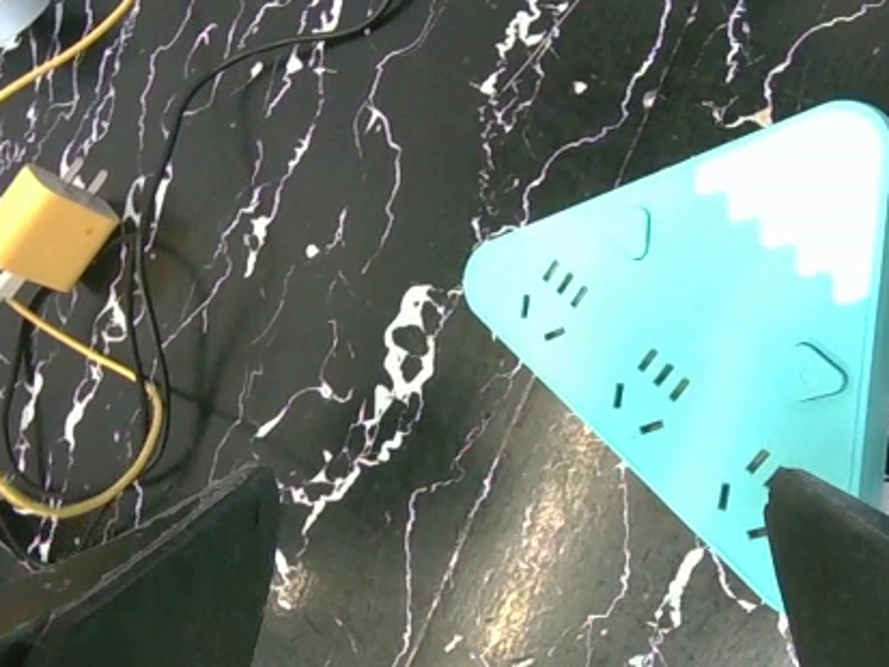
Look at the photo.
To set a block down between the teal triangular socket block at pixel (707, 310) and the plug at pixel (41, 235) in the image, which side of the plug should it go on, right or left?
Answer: Right
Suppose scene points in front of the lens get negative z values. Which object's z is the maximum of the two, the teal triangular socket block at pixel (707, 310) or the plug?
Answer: The teal triangular socket block
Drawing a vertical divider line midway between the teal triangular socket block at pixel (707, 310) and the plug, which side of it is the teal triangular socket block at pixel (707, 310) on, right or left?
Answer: Right
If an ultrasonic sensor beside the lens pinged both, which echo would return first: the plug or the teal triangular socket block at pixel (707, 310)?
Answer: The teal triangular socket block
